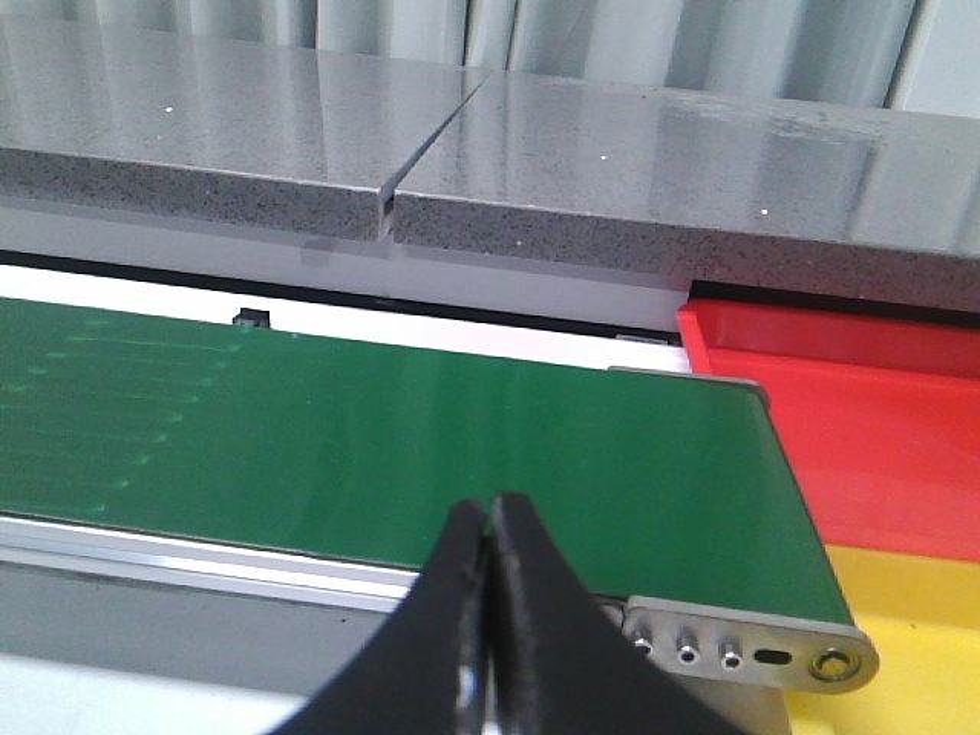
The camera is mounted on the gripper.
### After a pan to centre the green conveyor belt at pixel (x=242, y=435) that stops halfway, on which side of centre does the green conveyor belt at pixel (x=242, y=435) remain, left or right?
left

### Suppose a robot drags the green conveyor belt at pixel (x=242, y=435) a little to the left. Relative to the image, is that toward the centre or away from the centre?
away from the centre

